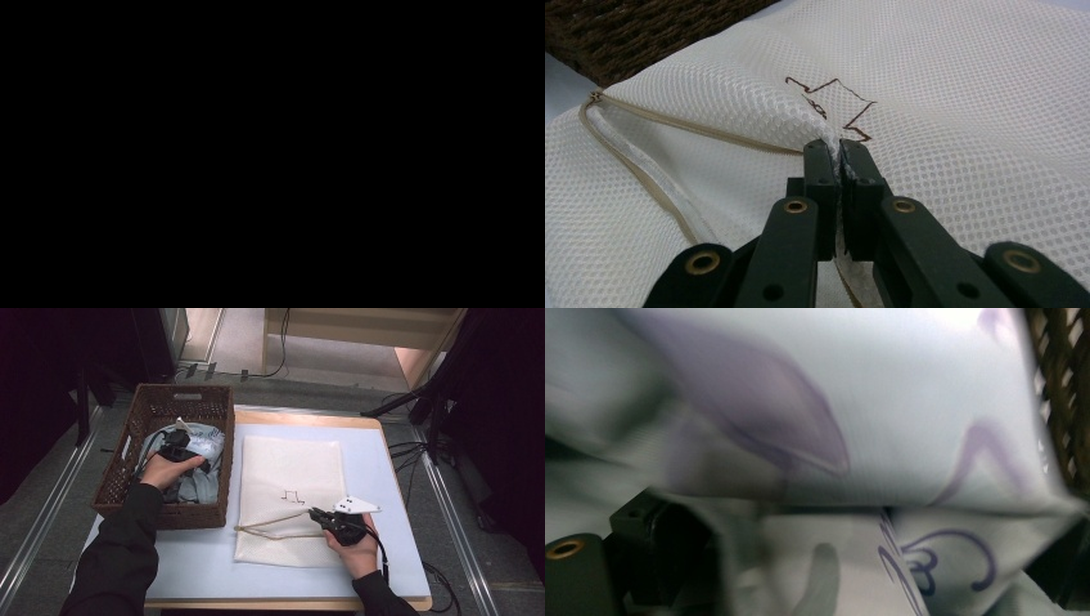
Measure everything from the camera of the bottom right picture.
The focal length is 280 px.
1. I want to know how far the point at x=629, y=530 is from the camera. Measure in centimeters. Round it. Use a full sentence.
From the lens, the point at x=629, y=530 is about 7cm away.
